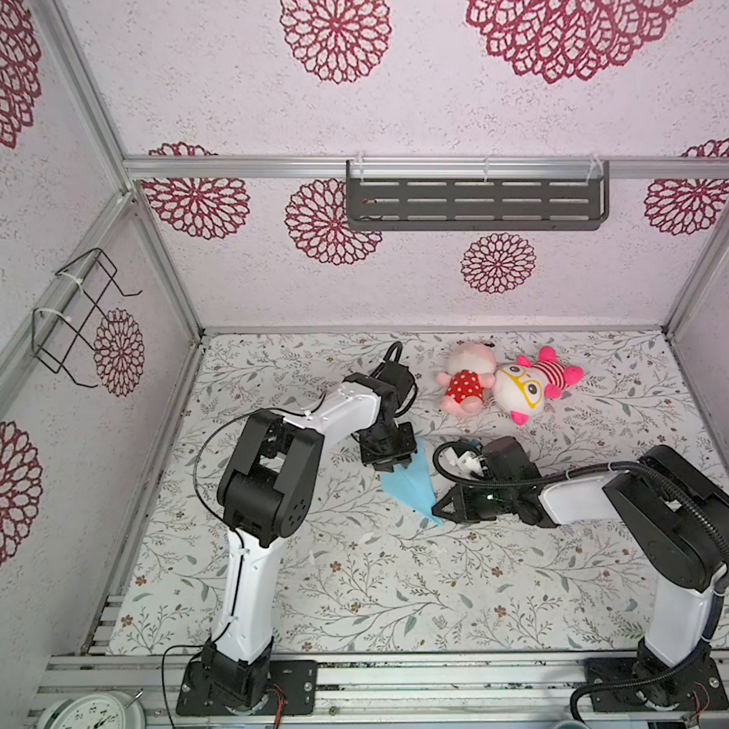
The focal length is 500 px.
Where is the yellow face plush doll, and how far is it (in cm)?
(521, 387), 102.5 cm
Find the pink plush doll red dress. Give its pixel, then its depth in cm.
(471, 366), 108.2 cm
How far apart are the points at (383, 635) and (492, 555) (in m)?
0.227
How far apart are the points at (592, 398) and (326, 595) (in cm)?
68.2
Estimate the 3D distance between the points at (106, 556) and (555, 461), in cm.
87.4
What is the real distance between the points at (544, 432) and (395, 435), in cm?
35.2
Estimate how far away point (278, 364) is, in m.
1.178
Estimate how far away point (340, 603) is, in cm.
83.4
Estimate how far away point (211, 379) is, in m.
1.151
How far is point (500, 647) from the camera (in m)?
0.797
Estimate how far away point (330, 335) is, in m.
1.232
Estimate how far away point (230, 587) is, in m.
0.613
